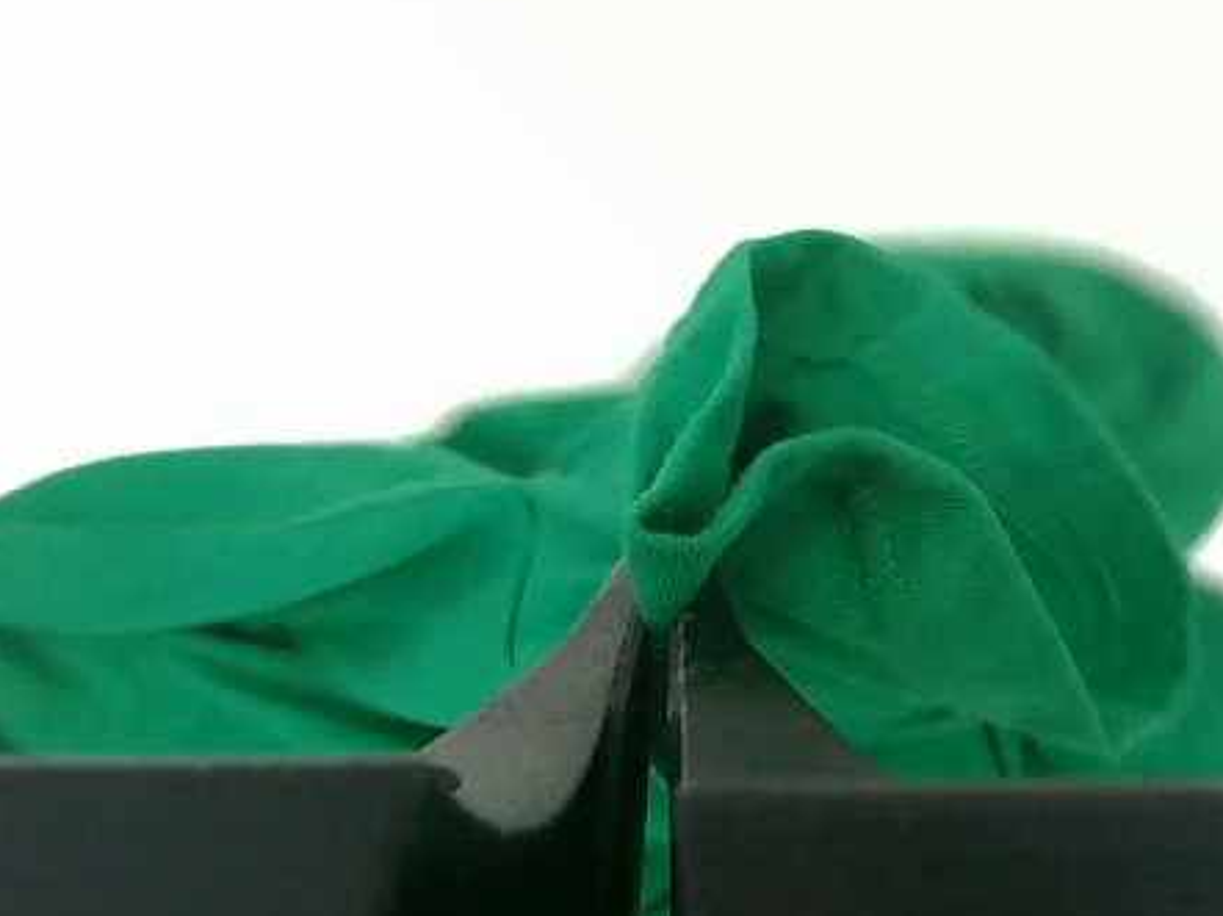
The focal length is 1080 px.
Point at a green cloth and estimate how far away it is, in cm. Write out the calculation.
Pixel: (120, 596)
Opposite edges: (25, 487), (1215, 512)
Span in the image = √((1215 - 25)² + (512 - 487)²) = 1190 px
Actual span ≈ 40.6 cm
Distance from the camera = focal length × actual span / span in the image = 1080 × 40.6 / 1190 = 36.8 cm
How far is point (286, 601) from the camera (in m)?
0.345
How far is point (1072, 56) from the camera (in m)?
0.355
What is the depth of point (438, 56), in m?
0.393
